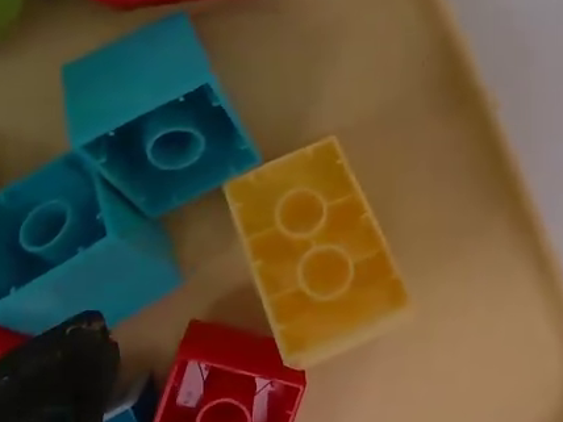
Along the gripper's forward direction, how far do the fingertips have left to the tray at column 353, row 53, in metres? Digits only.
0.071
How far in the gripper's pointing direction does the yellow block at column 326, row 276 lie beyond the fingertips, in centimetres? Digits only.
2.7
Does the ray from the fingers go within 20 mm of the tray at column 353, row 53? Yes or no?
no
